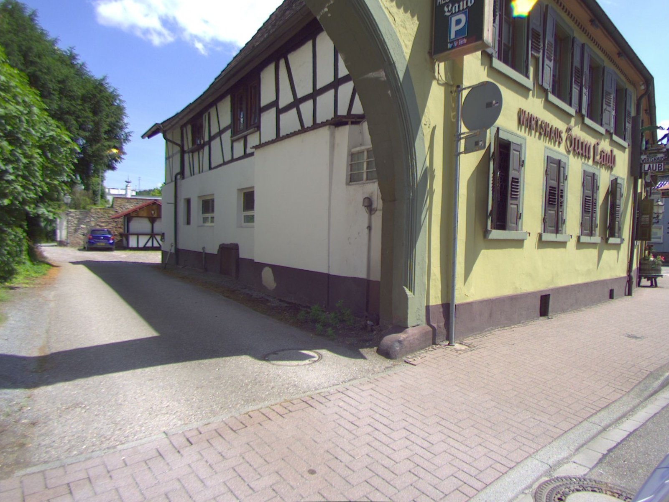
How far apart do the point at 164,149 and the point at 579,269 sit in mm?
16323

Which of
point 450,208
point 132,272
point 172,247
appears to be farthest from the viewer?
point 172,247

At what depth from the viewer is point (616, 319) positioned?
24.7 ft

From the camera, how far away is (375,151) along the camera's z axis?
5.37m

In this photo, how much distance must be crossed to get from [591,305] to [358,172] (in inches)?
248

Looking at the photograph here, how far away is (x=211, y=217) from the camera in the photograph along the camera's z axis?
13.3 metres

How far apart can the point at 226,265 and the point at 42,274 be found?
4714 mm

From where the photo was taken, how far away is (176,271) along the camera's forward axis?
42.8 feet

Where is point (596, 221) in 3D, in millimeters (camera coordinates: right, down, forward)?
(6045, -653, 9349)

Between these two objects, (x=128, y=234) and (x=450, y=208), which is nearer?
(x=450, y=208)

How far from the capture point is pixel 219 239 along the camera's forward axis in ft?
40.6

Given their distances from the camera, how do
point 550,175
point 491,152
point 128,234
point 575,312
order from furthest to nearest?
point 128,234 → point 575,312 → point 550,175 → point 491,152

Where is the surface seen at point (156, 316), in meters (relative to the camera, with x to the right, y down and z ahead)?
(-2.77, 0.98, 6.57)

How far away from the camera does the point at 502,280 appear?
6486 millimetres

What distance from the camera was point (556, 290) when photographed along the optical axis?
25.7 ft

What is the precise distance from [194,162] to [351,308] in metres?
10.3

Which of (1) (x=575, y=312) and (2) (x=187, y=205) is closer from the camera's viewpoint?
(1) (x=575, y=312)

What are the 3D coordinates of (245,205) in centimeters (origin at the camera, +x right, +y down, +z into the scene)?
(-237, -119, 1119)

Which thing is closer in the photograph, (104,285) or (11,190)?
(11,190)

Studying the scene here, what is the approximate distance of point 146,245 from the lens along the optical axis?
31.5m

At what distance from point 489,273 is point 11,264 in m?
11.0

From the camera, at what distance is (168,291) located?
9.04 metres

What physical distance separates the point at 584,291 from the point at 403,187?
6330 mm
